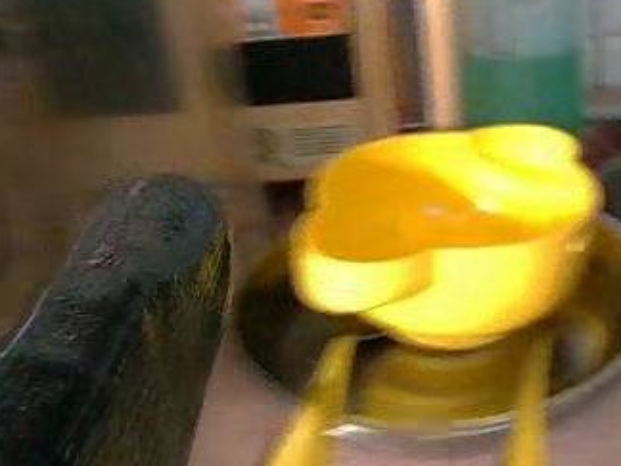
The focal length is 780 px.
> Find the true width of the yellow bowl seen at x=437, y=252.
10.6 cm
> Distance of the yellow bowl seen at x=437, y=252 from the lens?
25.4 cm
